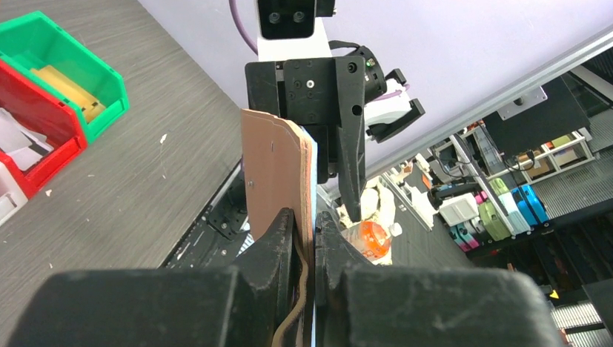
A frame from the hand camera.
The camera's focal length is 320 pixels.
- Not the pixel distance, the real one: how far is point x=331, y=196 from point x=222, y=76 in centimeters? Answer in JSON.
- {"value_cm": 47.4}
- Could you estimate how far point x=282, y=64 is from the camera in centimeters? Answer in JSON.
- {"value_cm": 22.9}
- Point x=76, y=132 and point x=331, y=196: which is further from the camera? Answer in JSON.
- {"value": "point x=331, y=196"}
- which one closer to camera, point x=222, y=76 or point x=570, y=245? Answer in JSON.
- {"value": "point x=222, y=76"}
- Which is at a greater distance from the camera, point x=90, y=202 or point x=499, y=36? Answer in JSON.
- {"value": "point x=499, y=36"}
